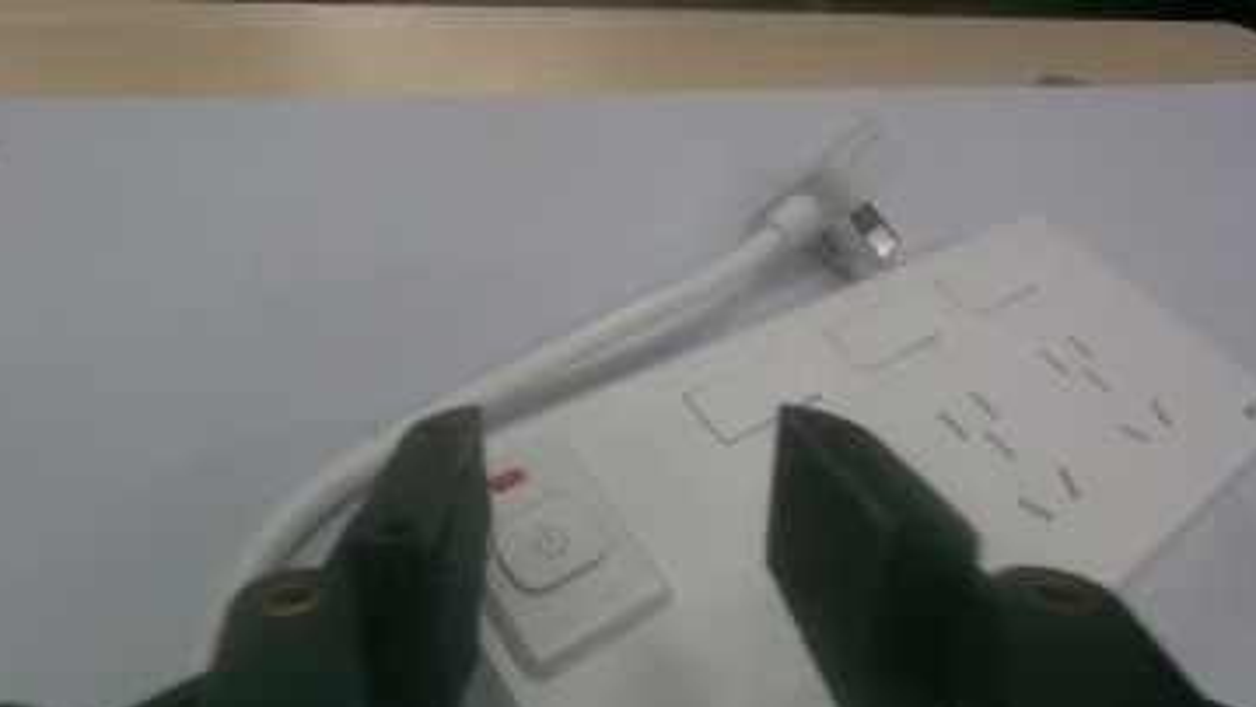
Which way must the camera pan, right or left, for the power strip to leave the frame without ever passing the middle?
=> left
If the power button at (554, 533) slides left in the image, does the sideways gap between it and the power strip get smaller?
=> no
